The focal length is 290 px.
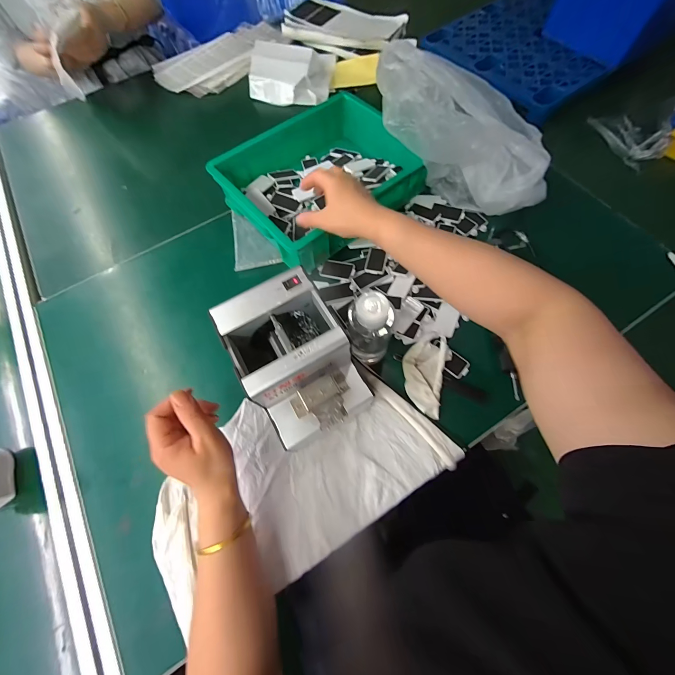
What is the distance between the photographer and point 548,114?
4.807 ft

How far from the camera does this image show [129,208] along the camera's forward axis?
83.1 centimetres

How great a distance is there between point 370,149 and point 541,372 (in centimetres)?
58.8

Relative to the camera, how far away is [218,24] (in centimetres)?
117.8

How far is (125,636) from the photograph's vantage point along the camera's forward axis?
1.123ft

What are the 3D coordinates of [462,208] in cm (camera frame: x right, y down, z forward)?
(23.5, -24.4, 54.2)

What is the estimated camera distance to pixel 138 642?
344 millimetres

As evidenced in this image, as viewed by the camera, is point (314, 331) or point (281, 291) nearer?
point (281, 291)

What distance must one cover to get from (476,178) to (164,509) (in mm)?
706

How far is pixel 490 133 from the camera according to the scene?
0.41m

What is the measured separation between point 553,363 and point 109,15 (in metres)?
1.15

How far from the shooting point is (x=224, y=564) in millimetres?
308

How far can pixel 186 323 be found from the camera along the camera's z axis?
545 mm

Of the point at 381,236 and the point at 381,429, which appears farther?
the point at 381,429

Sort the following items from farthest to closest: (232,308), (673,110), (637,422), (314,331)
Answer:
(673,110), (314,331), (232,308), (637,422)

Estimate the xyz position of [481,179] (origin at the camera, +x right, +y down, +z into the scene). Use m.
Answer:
(0.249, -0.273, 0.497)

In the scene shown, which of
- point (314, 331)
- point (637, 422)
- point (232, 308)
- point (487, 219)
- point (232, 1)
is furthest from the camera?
point (232, 1)

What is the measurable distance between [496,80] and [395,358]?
6.250ft

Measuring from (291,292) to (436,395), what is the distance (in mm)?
257

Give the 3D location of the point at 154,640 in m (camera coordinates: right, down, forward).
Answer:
(-0.223, 0.368, 0.350)

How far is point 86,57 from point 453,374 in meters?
1.07

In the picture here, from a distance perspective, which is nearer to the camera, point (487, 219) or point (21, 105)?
point (487, 219)

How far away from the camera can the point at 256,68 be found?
674 millimetres
